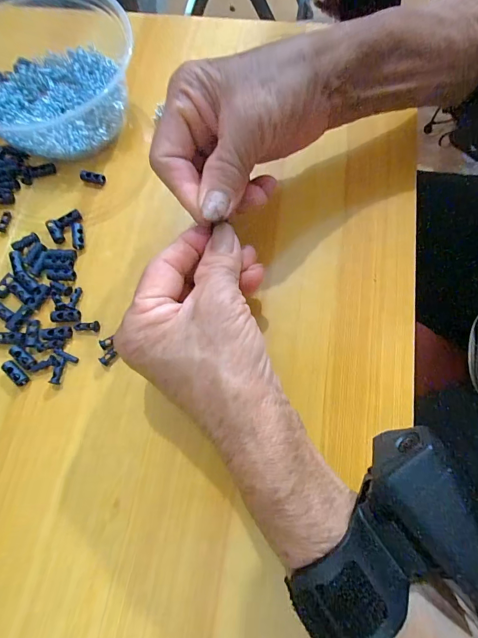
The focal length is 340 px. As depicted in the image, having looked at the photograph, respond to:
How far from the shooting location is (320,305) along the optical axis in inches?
9.10

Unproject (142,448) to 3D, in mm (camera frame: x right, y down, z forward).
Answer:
(-58, 79, 211)

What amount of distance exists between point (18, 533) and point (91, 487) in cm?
4.6

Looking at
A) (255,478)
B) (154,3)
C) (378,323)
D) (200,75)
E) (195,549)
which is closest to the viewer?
(255,478)

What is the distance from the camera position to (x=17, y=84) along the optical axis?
0.889 ft

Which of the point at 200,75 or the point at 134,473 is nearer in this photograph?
the point at 200,75

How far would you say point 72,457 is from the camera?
21.3 cm

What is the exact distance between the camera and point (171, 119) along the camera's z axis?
0.178 m

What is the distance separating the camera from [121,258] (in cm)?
25.0

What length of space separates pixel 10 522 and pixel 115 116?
11.14 inches

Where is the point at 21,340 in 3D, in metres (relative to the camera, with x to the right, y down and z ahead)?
(-0.145, 0.014, 0.231)

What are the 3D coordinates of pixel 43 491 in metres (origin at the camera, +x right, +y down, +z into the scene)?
(-0.116, 0.102, 0.208)

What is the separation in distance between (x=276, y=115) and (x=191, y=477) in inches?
8.10

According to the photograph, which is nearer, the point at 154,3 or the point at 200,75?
the point at 200,75

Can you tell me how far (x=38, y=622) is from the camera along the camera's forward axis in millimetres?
191

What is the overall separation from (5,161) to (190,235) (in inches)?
7.68

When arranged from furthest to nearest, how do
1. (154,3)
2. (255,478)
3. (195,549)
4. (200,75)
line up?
(154,3) → (195,549) → (200,75) → (255,478)

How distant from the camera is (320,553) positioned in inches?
5.52

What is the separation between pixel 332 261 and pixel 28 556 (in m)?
0.257

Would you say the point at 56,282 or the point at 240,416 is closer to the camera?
the point at 240,416

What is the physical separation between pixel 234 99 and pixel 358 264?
0.132 meters

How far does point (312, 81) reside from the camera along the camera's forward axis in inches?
6.73

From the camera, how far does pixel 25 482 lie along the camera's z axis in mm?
209
